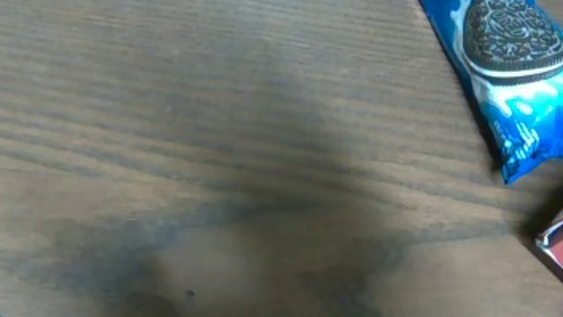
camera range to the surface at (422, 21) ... 26 centimeters.
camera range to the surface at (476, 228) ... 22 centimeters.
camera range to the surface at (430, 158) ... 23 centimeters.
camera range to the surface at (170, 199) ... 21 centimeters.
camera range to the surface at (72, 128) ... 21 centimeters.
